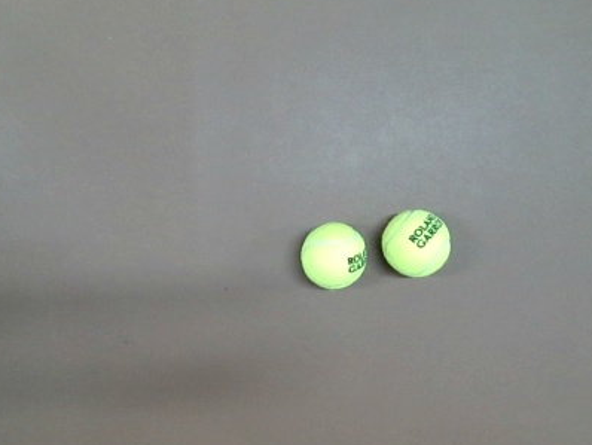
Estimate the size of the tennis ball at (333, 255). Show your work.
Real size ~ 6.6 cm
Edges: (304, 241), (363, 270)
Apparent size = sqrt((363 - 304)**2 + (270 - 241)**2) = 66 px
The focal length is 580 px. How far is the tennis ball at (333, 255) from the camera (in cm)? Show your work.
Depth = focal length * real size / apparent size = 580 * 6.6 / 66 = 58.0 cm
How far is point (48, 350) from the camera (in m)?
0.660
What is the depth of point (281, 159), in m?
0.615
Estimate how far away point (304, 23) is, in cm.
58.8
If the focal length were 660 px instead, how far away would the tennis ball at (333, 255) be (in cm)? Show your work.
Depth = focal length * real size / apparent size = 660 * 6.6 / 66 = 66.0 cm
